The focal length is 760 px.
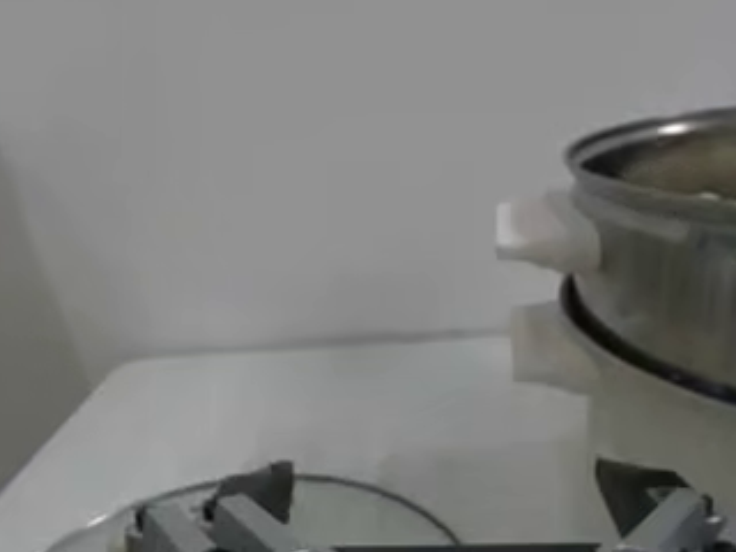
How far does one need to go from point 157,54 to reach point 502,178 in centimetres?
32.3

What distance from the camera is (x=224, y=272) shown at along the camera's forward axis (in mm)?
734

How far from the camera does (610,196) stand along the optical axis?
0.980ft

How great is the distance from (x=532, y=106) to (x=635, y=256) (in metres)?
0.397

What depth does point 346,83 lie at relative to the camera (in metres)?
0.670

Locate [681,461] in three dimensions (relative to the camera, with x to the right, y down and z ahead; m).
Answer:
(0.124, 0.073, 0.291)

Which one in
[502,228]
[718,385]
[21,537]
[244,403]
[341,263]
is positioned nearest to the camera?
[718,385]

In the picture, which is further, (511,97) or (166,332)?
(166,332)

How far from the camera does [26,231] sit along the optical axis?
0.739 meters

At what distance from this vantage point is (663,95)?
2.121 feet

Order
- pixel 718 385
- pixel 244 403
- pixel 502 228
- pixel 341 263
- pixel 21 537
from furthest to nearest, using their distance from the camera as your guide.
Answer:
pixel 341 263 > pixel 244 403 > pixel 21 537 > pixel 502 228 > pixel 718 385

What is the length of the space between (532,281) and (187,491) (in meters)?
0.366

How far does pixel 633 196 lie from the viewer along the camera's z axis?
0.283 m

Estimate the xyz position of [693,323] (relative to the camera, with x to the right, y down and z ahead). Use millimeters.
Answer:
(118, 17, 269)

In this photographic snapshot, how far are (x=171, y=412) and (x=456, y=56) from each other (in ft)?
1.271

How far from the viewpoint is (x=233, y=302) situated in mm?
744

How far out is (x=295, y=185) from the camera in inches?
27.62

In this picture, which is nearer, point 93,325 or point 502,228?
point 502,228

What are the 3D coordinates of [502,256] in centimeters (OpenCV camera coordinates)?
(5.8, -0.8, 32.7)

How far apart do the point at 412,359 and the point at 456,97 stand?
0.236 meters

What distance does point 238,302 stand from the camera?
0.743 m

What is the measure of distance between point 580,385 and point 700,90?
418 mm

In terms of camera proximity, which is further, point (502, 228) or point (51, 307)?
point (51, 307)
